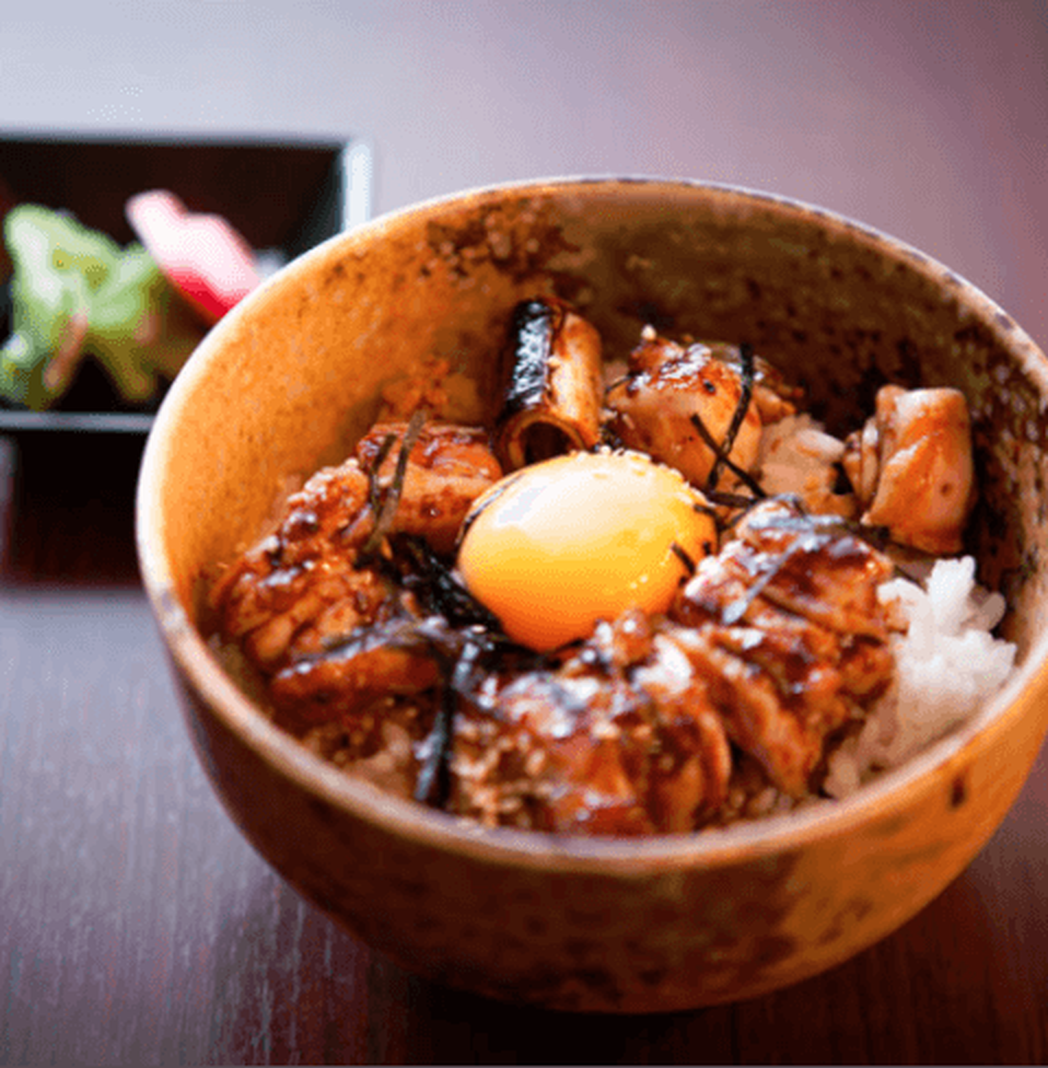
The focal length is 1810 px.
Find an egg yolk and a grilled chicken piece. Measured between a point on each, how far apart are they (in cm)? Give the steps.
Egg yolk: pixel (583, 543), depth ≈ 27.9 cm
Grilled chicken piece: pixel (788, 635), depth ≈ 25.5 cm
Offset across the image ≈ 3.1 cm
Depth offset = 27.9 - 25.5 = 2.4 cm
Distance = √(offset across the image² + depth offset²) = √(3.1² + 2.4²) = 3.9 cm
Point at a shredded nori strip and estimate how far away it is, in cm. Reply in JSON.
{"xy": [392, 486], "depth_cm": 29.0}
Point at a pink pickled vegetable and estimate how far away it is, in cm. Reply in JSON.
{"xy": [195, 252], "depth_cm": 38.8}
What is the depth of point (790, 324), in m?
0.32
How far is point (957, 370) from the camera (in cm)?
29.3
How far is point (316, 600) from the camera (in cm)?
27.4
